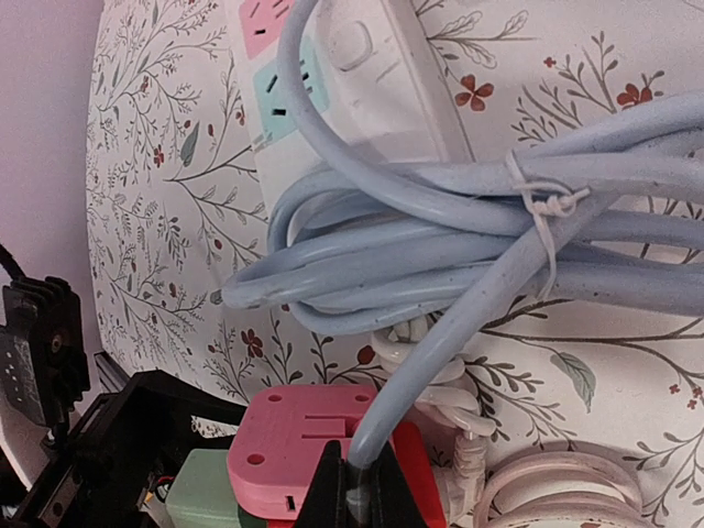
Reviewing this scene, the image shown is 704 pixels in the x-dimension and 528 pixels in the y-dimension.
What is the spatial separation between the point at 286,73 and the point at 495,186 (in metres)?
0.081

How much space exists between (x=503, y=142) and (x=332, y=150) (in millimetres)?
62

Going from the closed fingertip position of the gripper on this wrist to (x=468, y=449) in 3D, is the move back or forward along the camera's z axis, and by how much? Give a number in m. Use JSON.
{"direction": "forward", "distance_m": 0.036}

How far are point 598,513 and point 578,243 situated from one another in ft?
0.400

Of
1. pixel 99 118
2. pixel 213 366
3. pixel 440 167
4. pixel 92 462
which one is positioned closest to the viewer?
pixel 440 167

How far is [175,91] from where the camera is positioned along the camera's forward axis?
234 millimetres

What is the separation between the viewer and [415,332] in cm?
11.8

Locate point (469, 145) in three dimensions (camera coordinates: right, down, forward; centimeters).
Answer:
(4.1, -4.1, 12.5)

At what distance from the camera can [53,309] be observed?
0.348 ft

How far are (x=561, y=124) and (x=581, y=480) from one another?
0.136 m

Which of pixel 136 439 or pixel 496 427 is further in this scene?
pixel 136 439

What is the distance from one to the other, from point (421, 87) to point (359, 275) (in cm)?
5.9

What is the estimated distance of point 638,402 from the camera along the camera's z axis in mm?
101

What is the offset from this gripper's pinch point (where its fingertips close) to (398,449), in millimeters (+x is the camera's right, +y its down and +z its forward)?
(16, 18, 35)

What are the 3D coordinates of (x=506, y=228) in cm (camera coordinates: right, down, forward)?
(3.4, -0.8, 7.9)

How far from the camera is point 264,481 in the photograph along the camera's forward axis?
96 millimetres

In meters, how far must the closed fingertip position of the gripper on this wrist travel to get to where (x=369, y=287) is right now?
0.047

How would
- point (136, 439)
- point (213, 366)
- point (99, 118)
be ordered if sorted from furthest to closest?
point (99, 118)
point (213, 366)
point (136, 439)

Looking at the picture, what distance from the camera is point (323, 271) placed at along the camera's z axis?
0.106 metres

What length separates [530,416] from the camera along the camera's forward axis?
12.6 cm

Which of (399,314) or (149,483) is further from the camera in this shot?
(149,483)

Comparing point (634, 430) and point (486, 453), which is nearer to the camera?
point (634, 430)

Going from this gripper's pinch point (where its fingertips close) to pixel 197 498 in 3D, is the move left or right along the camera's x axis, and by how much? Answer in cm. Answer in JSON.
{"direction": "left", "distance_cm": 6.2}

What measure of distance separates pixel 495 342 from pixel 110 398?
18.8cm

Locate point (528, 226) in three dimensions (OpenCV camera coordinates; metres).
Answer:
(0.039, -0.008, 0.077)

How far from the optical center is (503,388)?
0.132m

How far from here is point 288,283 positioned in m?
0.110
